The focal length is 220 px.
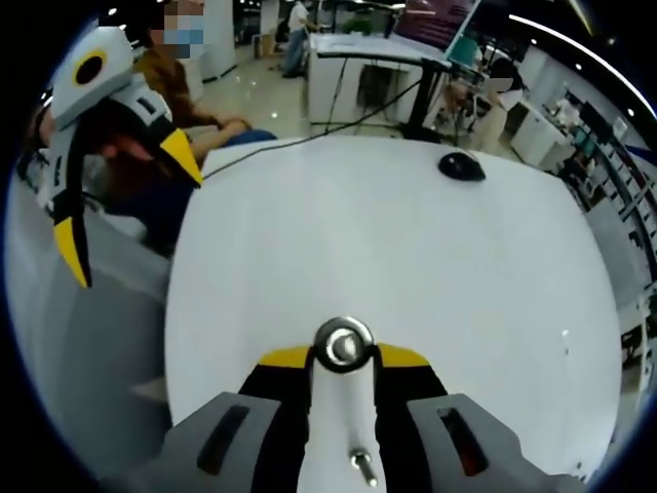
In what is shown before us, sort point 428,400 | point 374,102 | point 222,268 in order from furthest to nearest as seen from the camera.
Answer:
point 374,102
point 222,268
point 428,400

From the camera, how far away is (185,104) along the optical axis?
532mm

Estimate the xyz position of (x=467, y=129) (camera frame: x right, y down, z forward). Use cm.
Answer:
(114.3, -105.0, 141.7)

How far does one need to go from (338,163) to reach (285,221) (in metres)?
0.135

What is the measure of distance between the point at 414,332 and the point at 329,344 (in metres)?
0.120

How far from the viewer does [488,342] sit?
0.656 ft

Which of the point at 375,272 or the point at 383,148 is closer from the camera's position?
the point at 375,272

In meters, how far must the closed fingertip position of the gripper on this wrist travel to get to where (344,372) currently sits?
0.015

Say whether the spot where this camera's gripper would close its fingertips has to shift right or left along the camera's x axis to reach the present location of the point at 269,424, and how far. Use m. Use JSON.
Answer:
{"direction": "left", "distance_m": 0.022}

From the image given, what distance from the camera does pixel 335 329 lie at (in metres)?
0.131

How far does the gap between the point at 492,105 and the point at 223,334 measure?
2.084 m

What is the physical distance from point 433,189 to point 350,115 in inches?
70.68

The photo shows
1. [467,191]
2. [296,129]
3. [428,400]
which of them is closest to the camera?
[428,400]

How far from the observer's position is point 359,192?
0.973 feet

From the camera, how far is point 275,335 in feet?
0.650

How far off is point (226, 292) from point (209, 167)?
0.235 meters

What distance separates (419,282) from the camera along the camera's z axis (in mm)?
235

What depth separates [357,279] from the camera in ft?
0.765

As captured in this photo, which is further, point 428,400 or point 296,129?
point 296,129

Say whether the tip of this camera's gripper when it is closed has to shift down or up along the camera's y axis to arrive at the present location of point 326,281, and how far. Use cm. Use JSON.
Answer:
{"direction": "up", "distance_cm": 2.9}

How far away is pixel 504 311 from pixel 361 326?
23.1 cm

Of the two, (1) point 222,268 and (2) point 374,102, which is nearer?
(1) point 222,268

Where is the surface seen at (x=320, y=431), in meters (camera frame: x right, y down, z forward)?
(-0.014, 0.170, 0.153)

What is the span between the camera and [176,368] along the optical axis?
0.543 ft

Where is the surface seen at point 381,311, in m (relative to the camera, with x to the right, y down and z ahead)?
(0.048, 0.063, 0.217)

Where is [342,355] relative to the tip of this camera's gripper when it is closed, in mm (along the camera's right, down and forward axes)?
(0, 4, 1)

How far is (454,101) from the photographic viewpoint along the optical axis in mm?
1352
